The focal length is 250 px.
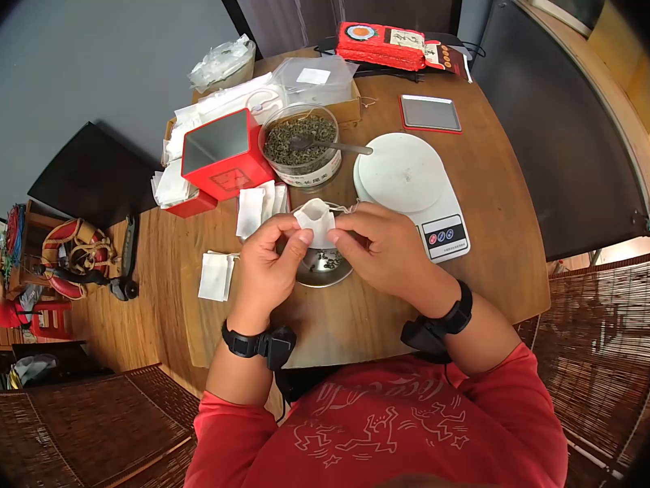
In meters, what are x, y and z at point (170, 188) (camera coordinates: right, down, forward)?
(-0.249, -0.091, 0.340)

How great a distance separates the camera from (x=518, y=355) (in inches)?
9.64

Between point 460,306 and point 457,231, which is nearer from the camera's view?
point 460,306

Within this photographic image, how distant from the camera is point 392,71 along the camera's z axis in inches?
16.51

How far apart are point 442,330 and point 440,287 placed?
0.193 feet

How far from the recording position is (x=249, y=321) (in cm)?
28.4

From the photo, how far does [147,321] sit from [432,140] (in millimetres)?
1606

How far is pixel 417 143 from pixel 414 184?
0.237ft

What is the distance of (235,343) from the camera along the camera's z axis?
0.286 metres

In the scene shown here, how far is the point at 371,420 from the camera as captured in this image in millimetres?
275

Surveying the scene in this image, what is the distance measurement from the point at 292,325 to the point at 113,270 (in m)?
1.676

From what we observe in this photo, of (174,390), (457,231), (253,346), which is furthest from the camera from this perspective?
(174,390)

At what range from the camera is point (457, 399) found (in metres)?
0.268

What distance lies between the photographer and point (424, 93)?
0.418m

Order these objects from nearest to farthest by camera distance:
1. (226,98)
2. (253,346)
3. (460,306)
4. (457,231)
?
(460,306)
(253,346)
(457,231)
(226,98)

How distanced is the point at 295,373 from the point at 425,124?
0.580m

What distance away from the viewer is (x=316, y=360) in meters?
0.364

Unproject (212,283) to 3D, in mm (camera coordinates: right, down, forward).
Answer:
(-193, 68, 394)

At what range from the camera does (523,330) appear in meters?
0.752

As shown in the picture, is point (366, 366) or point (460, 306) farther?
point (366, 366)

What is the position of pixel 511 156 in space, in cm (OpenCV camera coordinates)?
(37.4, -17.5, 37.3)

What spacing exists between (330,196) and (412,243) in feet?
0.629

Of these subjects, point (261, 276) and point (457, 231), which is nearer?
point (261, 276)
